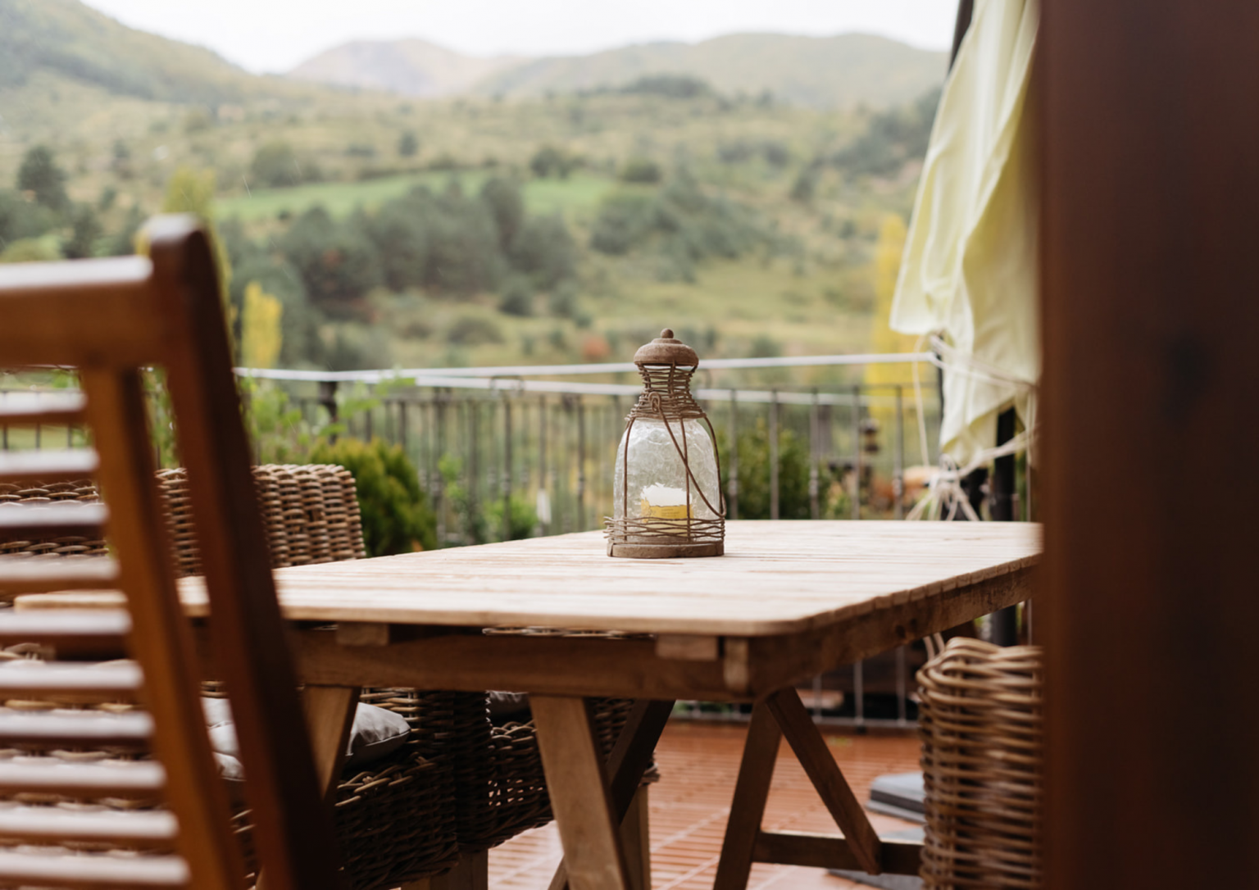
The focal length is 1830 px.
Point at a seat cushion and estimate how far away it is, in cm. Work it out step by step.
Location: (357, 753)
Edge pixels: (211, 737), (408, 733)
Apparent size = √((408 − 211)² + (737 − 733)²) = 197 px
Physical size ≈ 26.7 cm
Depth = focal length × physical size ÷ apparent size = 1830 × 26.7 ÷ 197 = 248.0 cm
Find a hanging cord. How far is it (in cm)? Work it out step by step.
Location: (948, 467)
Edge pixels: (951, 518), (971, 356)
Apparent size = √((971 − 951)² + (518 − 356)²) = 163 px
Physical size ≈ 35.2 cm
Depth = focal length × physical size ÷ apparent size = 1830 × 35.2 ÷ 163 = 395.2 cm
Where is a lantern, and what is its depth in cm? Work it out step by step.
Location: (667, 465)
Edge pixels: (662, 558), (667, 331)
Apparent size = √((667 − 662)² + (558 − 331)²) = 227 px
Physical size ≈ 32.6 cm
Depth = focal length × physical size ÷ apparent size = 1830 × 32.6 ÷ 227 = 262.8 cm
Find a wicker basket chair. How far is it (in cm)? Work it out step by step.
Location: (431, 714)
Edge pixels: (178, 469), (552, 816)
Apparent size = √((552 − 178)² + (816 − 469)²) = 510 px
Physical size ≈ 77.0 cm
Depth = focal length × physical size ÷ apparent size = 1830 × 77.0 ÷ 510 = 276.3 cm
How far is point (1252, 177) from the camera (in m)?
1.459
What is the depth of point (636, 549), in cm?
261.0
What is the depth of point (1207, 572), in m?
1.462
